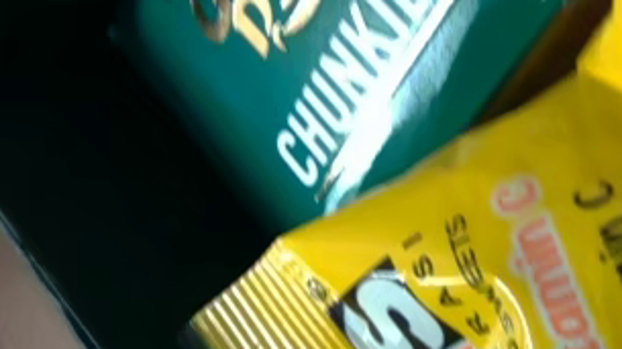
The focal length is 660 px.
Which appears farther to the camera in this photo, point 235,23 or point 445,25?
point 235,23

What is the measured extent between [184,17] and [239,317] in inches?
2.46

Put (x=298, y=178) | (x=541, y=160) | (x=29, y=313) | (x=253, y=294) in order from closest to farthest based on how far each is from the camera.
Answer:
1. (x=541, y=160)
2. (x=253, y=294)
3. (x=298, y=178)
4. (x=29, y=313)

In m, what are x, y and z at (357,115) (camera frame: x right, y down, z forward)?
(0.008, -0.010, 0.110)

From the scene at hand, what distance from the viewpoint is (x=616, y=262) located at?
72mm

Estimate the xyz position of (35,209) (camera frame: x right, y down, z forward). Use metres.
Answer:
(-0.047, 0.006, 0.125)

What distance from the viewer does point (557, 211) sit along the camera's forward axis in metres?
0.076

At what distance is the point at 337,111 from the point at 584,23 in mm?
43

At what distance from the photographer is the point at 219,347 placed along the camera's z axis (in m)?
0.104

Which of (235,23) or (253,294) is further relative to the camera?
(235,23)

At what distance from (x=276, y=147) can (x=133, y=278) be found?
0.110 ft

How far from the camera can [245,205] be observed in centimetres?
13.4

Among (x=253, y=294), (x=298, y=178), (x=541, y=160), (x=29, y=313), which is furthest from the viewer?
(x=29, y=313)

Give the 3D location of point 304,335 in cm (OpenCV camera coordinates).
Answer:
(-0.1, 2.3, 9.5)

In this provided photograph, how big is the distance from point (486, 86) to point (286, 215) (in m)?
0.049

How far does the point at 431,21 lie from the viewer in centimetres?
9.6

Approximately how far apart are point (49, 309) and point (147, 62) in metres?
0.194

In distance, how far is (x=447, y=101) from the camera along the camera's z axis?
0.321 ft

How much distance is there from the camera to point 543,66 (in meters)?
0.090

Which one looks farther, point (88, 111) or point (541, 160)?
point (88, 111)

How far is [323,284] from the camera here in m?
0.093

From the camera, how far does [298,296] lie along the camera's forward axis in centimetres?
9.5

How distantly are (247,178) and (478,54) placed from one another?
56 mm
